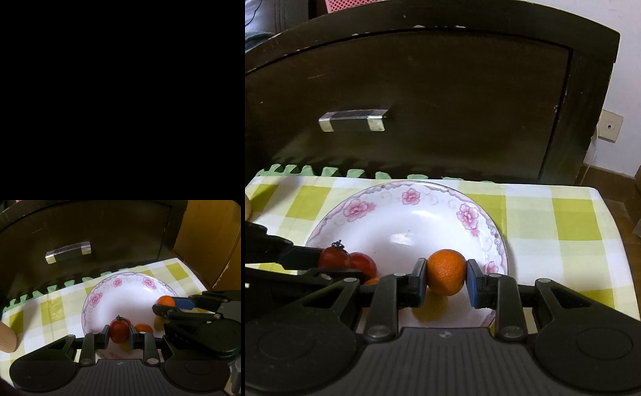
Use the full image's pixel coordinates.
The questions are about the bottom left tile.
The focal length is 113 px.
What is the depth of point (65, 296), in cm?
22.6
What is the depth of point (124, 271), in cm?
26.7
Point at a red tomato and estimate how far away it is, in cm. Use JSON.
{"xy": [118, 331], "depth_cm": 13.0}
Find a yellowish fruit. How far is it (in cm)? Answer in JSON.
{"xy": [159, 323], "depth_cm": 18.3}
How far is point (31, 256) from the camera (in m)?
0.160
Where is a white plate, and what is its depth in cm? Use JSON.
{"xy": [93, 297], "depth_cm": 19.9}
